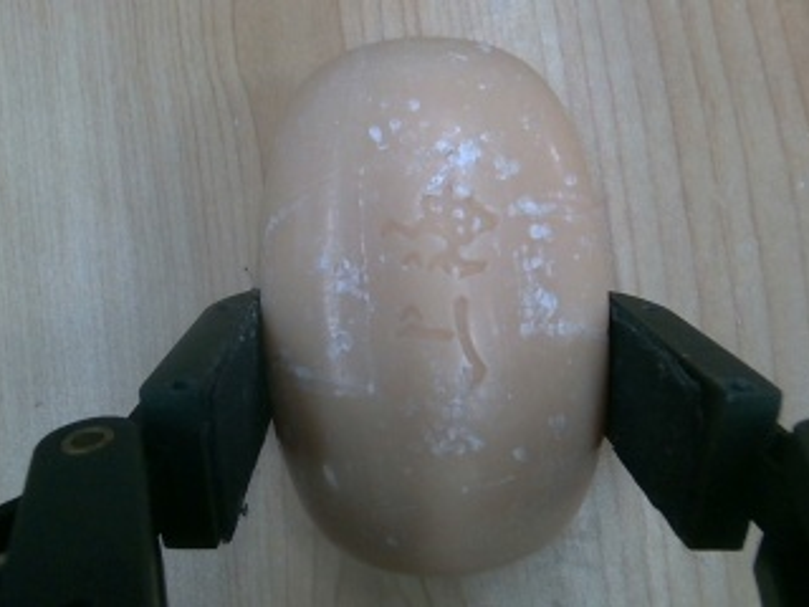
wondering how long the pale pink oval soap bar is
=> 7.6 cm
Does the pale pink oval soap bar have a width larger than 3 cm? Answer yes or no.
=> yes
